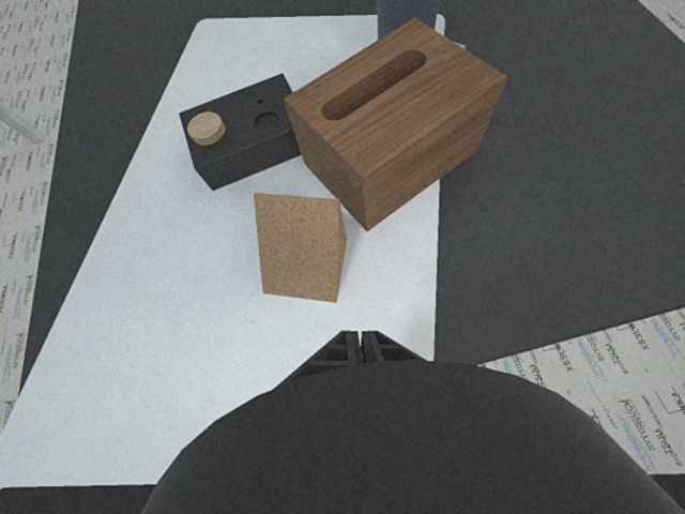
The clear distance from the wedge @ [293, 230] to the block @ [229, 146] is 57mm.
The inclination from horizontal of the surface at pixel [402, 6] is 90°.
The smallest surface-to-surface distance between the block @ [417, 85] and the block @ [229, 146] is 6mm.
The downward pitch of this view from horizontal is 66°.
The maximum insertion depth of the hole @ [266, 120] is 3mm.
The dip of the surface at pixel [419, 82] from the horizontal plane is 0°.
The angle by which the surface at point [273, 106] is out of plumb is 89°.
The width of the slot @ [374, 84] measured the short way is 17mm.
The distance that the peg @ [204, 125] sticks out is 6mm.
